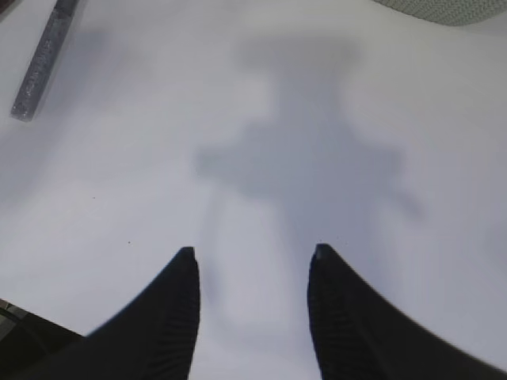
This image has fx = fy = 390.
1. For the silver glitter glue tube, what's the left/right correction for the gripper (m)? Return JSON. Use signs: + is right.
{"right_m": -0.168}
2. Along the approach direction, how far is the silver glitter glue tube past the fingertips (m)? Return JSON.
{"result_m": 0.258}
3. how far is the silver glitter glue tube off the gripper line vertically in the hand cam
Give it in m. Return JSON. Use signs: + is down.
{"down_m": -0.035}
